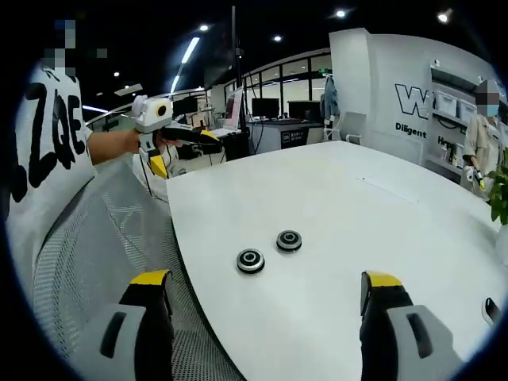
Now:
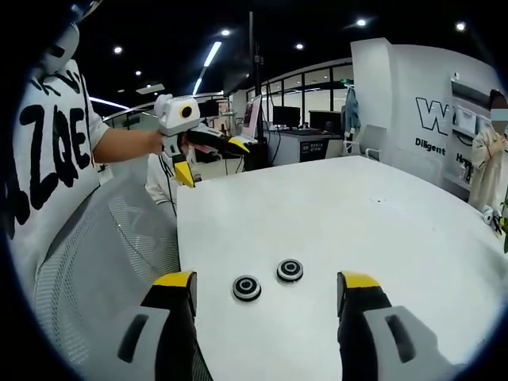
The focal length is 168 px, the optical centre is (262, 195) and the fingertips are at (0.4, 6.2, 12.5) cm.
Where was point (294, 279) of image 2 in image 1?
[294, 248]
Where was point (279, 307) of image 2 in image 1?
[282, 277]
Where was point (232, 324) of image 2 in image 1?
[241, 297]
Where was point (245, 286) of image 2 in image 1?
[249, 258]
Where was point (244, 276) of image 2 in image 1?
[247, 250]
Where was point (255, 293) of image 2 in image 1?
[259, 264]
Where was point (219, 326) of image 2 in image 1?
[228, 301]
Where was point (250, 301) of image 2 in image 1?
[255, 272]
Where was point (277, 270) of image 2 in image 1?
[277, 241]
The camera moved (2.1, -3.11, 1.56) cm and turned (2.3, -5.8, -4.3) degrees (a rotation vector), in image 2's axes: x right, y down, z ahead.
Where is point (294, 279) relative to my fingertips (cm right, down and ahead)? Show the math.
Same point in image 1: (294, 248)
Lens distortion: too large to triangulate
Estimated depth: about 23.7 cm
Right of the camera: about 5.1 cm
Down from the camera: about 13.1 cm
From the fingertips = (right, down, depth) - fingertips = (5.1, 13.1, 23.7) - (0.4, 6.2, 12.5) = (4.7, 6.9, 11.2) cm
Between the fingers? no
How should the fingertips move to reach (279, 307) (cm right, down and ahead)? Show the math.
Same point in image 1: (282, 277)
Lens distortion: too large to triangulate
Estimated depth: about 20.4 cm
Right of the camera: about 2.4 cm
Down from the camera: about 16.3 cm
From the fingertips = (right, down, depth) - fingertips = (2.4, 16.3, 20.4) - (0.4, 6.2, 12.5) = (2.0, 10.1, 7.9) cm
Between the fingers? no
